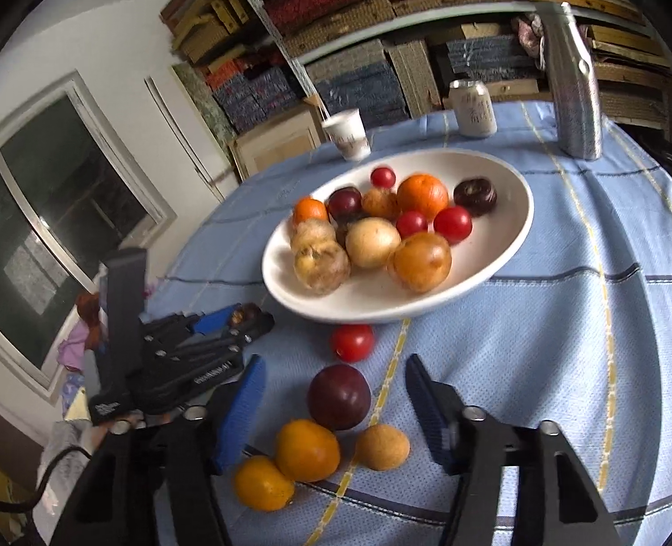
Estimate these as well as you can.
> Pick the farther one: the dark purple plum @ 339,396 or the small tan round fruit @ 383,446.
the dark purple plum
> What is the depth value of the spot at pixel 239,320? Use centimeters.
I'd estimate 24.5 cm.
> how far away is the dark purple plum @ 339,396 from the small tan round fruit @ 383,446
Use centimeters.
Roughly 3.7 cm in a straight line.
